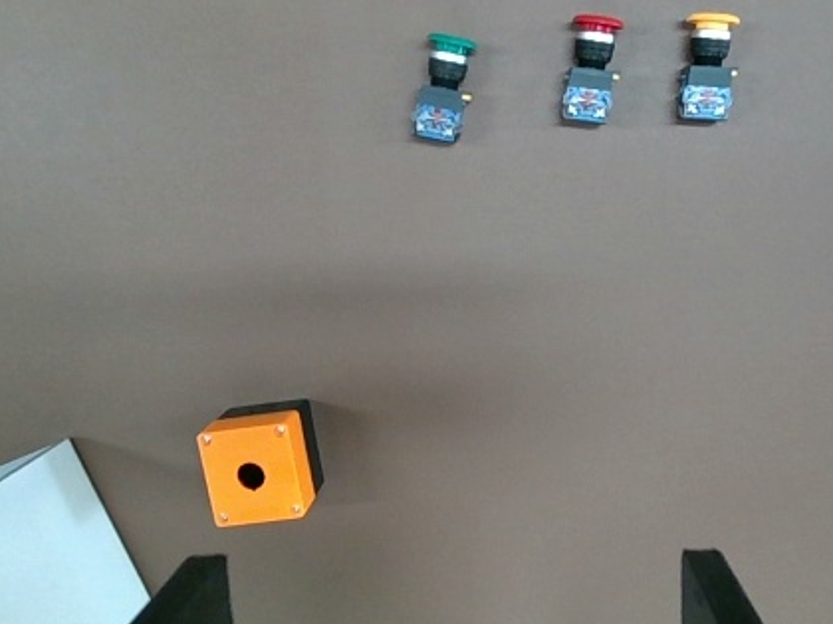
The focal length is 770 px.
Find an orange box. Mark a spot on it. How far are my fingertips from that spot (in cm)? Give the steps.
Where the fingertips would meet: at (455, 565), depth ≈ 16.4 cm
Orange box: at (260, 460), depth ≈ 58.7 cm
Ahead = object depth − fingertip depth = 58.7 − 16.4 = 42.3 cm
Right of the fingertips ≈ -17.7 cm
Down from the fingertips ≈ 7.4 cm
Straight-line distance = √(ahead² + right² + down²) = √(42.3² + (-17.7)² + 7.4²) = 46.4 cm
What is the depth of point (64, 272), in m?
0.631
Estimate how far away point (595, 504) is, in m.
0.652
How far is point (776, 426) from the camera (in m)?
0.636
